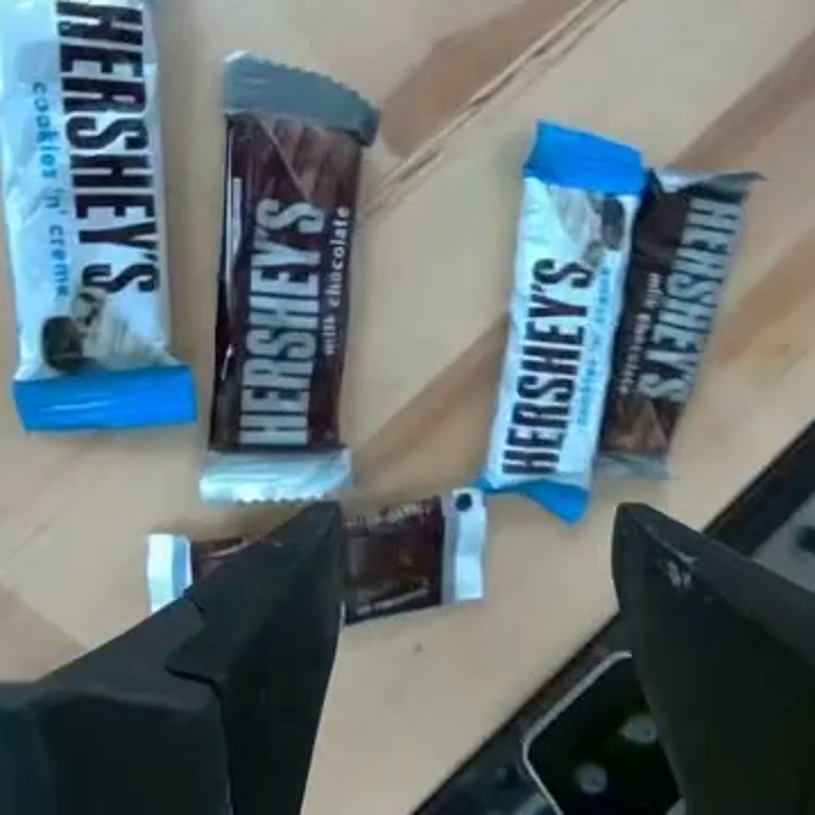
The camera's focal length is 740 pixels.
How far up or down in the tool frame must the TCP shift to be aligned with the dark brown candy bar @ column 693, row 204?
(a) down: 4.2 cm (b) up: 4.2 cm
b
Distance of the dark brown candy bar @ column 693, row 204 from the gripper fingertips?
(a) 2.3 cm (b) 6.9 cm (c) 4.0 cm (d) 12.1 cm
d
